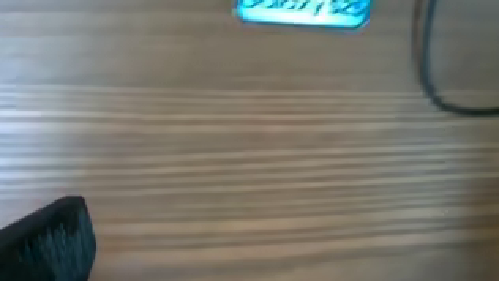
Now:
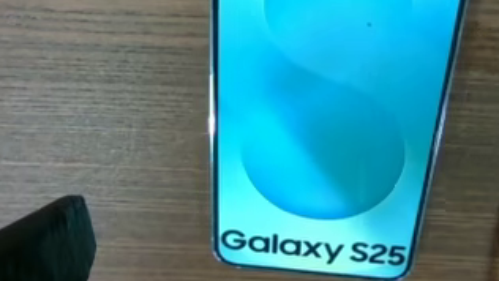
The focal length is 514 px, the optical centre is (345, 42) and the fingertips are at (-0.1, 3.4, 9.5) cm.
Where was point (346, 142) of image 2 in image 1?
out of view
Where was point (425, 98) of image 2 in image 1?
out of view
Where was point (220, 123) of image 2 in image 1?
out of view
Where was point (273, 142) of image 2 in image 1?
out of view
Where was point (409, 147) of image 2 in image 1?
out of view
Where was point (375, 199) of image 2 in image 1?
out of view
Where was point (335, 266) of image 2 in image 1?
[318, 18]
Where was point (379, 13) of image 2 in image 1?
out of view
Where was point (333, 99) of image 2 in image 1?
out of view
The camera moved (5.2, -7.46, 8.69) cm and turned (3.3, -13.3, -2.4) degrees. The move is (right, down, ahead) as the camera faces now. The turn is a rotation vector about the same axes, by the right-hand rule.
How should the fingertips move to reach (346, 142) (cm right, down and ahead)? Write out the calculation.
In image 1: out of view, so can't triangulate
Depth by eye ≈ 15.8 cm
Right of the camera = (x − centre x) × depth / focal length = (346 − 345) × 15.8 / 514 = 0.0 cm
Down from the camera = (y − centre y) × depth / focal length = (142 − 42) × 15.8 / 514 = 3.1 cm
From the fingertips = (right, down, depth) − fingertips = (0.0, 3.1, 15.8) − (-0.1, 3.4, 9.5) = (0.1, -0.3, 6.3) cm
Would closing now pinch that exact spot? no
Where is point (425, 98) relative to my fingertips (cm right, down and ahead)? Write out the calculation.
In image 1: out of view, so can't triangulate
Depth by eye ≈ 15.2 cm
Right of the camera = (x − centre x) × depth / focal length = (425 − 345) × 15.2 / 514 = 2.4 cm
Down from the camera = (y − centre y) × depth / focal length = (98 − 42) × 15.2 / 514 = 1.7 cm
From the fingertips = (right, down, depth) − fingertips = (2.4, 1.7, 15.2) − (-0.1, 3.4, 9.5) = (2.5, -1.7, 5.7) cm
Would closing now pinch that exact spot? no
